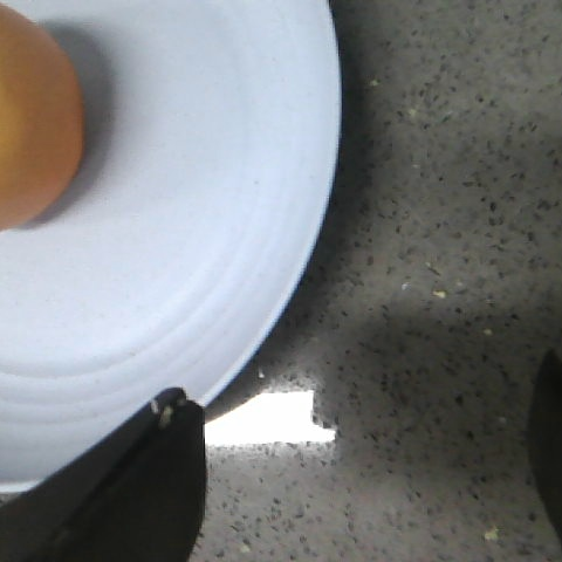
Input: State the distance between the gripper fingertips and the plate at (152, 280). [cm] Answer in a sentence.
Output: The fingertips are 11.7 cm from the plate.
